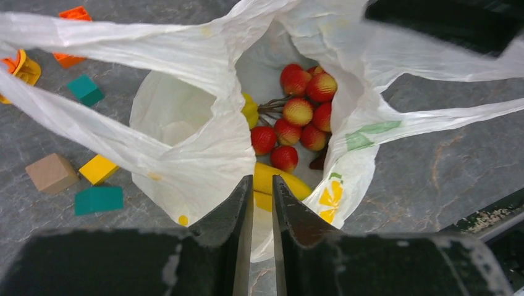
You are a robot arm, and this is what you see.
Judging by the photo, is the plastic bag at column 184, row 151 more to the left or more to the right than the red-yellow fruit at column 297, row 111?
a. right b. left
b.
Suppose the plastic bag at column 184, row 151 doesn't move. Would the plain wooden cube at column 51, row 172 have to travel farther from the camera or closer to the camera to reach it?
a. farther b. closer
b.
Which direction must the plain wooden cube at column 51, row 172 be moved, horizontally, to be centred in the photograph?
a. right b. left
a.
